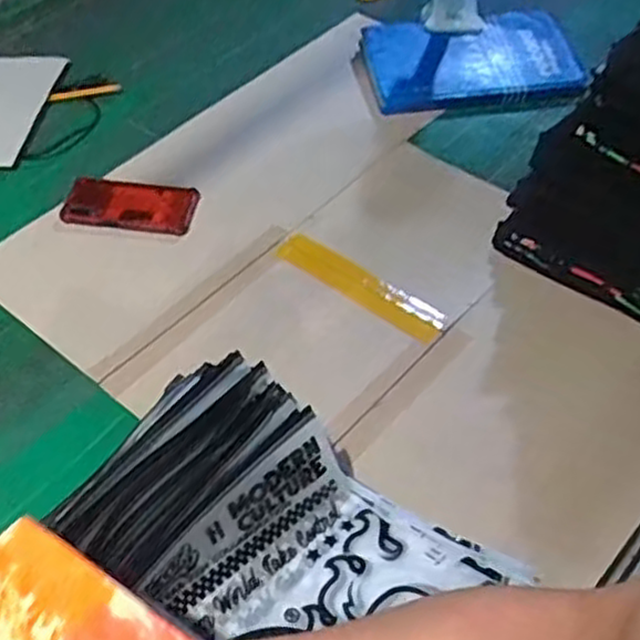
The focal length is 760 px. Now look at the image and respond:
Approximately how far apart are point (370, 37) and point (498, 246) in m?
0.423

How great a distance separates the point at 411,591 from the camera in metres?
0.594

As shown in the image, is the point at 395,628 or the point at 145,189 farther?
the point at 145,189

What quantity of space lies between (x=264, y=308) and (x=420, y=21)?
57.5cm

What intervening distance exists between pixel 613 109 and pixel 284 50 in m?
0.713

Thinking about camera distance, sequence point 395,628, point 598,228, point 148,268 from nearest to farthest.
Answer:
point 395,628
point 598,228
point 148,268

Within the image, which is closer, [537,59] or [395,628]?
[395,628]

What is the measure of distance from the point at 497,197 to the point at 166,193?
1.314 feet

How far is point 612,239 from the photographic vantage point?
83.8 centimetres

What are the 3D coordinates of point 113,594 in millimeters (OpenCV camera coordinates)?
(-121, 161, 423)

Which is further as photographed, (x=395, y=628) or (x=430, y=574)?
(x=430, y=574)

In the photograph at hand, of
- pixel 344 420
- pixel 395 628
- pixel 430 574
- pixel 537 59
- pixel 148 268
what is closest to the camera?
pixel 395 628

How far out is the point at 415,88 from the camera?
113.5 centimetres

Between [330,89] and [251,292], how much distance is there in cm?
36.5

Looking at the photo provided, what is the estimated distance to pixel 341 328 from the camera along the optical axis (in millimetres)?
822

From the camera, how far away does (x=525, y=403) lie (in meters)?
0.802

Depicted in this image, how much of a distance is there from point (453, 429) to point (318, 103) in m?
0.542

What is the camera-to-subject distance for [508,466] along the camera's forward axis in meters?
0.752

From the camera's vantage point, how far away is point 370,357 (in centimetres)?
80.1

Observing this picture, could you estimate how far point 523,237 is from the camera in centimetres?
89.5

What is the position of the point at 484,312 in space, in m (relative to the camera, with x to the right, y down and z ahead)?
(0.178, -0.005, 0.868)

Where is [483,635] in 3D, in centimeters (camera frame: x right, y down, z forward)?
(8.9, 17.2, 41.0)

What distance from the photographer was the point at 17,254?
0.889 metres
